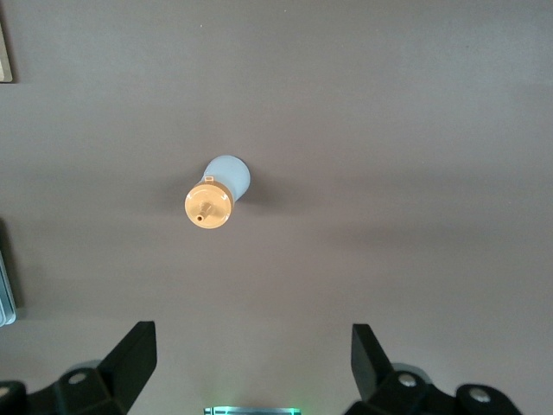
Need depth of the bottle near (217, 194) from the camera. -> 0.373 m.
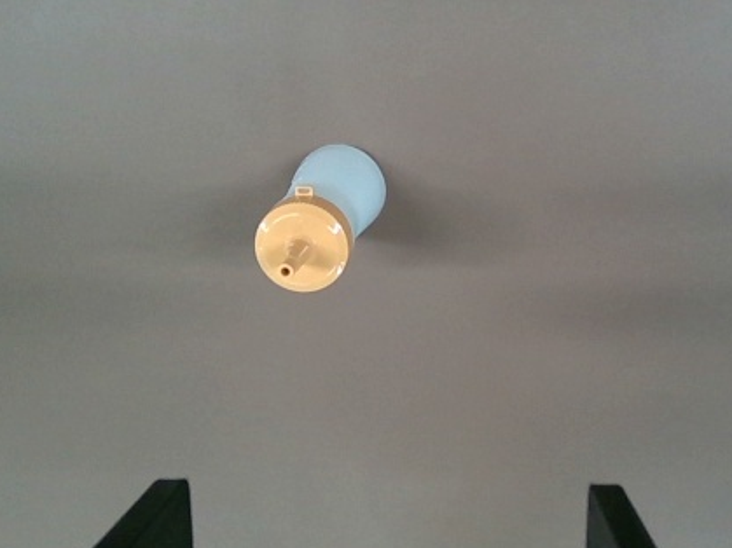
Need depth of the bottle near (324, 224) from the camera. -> 0.378 m.
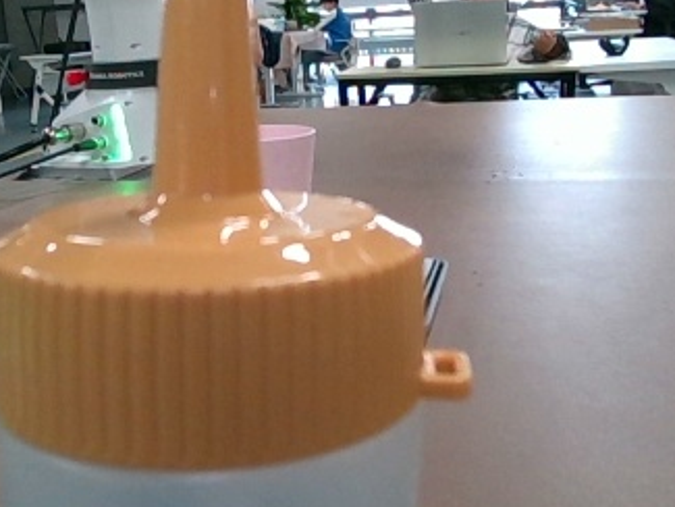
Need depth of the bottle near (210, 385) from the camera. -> 0.077 m.
